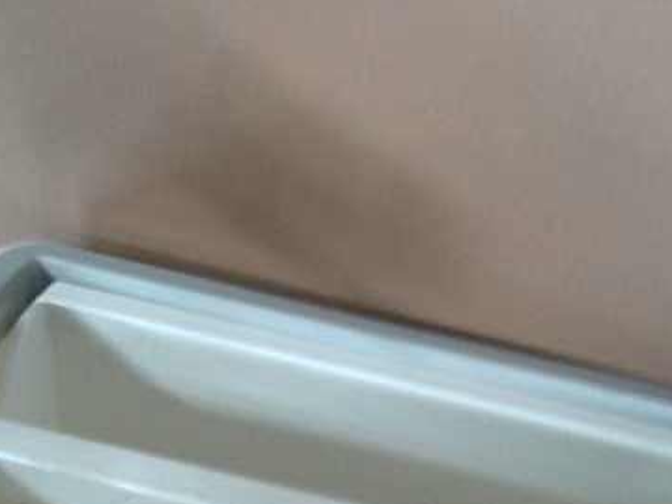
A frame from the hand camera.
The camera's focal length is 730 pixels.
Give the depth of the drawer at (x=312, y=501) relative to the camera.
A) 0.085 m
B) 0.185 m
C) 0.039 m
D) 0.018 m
B

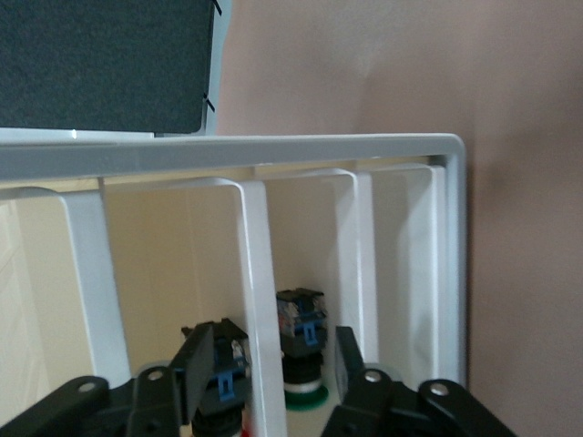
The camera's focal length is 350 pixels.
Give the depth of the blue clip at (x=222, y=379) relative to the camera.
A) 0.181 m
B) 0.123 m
A

